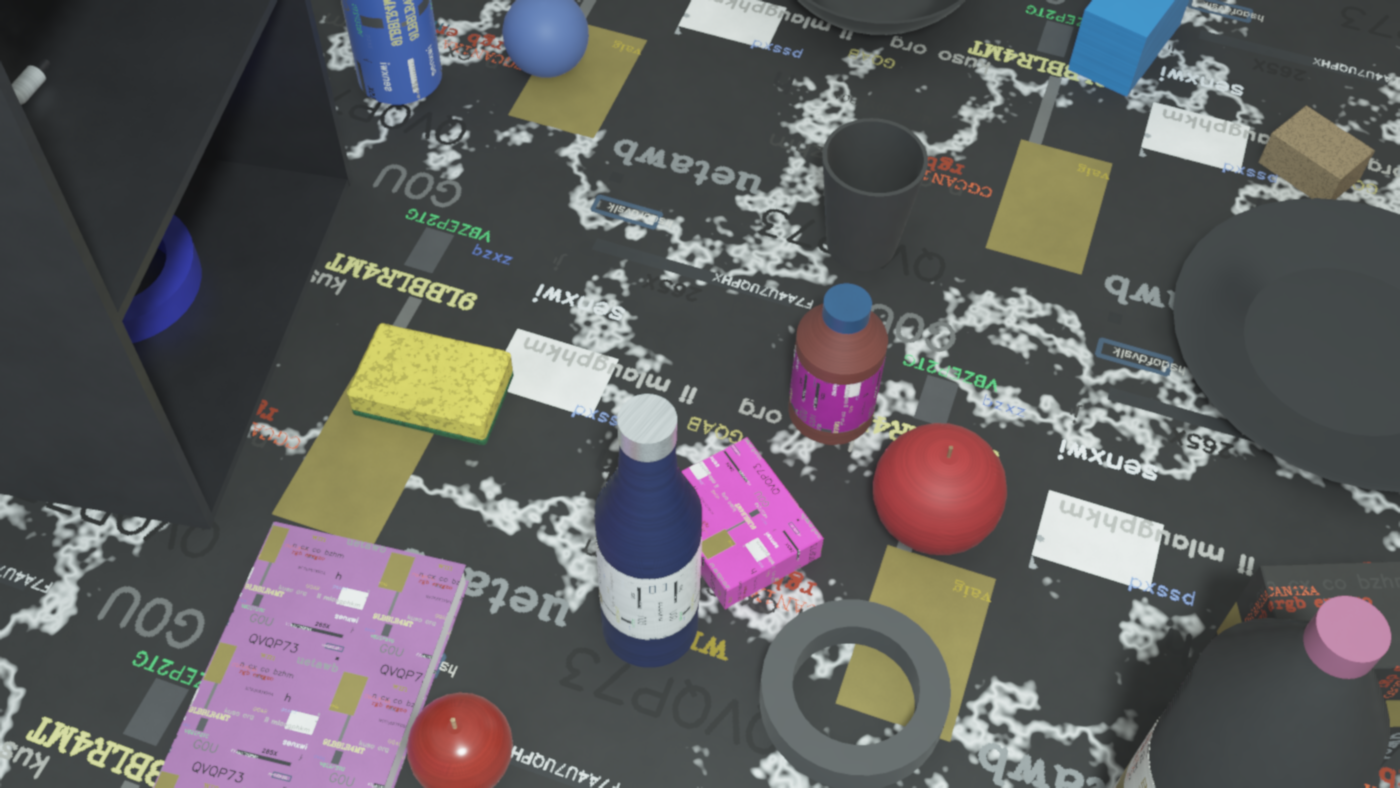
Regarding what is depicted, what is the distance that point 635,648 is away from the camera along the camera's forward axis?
948 millimetres

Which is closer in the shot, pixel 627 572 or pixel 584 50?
pixel 627 572

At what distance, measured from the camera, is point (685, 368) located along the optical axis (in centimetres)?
109.6

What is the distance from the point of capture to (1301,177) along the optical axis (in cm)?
119.2

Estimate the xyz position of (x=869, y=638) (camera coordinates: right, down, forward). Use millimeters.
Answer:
(104, 150, 970)

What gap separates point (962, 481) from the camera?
961 mm

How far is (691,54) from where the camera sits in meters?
1.272

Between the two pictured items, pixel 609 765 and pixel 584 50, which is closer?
pixel 609 765

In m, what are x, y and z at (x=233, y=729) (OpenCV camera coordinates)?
(-0.271, 0.195, 0.917)

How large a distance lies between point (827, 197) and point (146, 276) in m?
0.487

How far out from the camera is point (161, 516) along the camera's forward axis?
1013mm

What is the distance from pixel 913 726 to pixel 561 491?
277 mm

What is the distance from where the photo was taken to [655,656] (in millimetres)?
955

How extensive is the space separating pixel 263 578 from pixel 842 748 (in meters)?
0.368

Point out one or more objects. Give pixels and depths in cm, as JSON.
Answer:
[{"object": "bottle", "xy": [837, 367], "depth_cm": 99.4}, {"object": "cup", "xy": [871, 168], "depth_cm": 113.7}]

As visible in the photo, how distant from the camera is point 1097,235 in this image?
1.172 metres

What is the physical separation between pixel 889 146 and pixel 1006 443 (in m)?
0.227

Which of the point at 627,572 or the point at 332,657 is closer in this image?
the point at 627,572
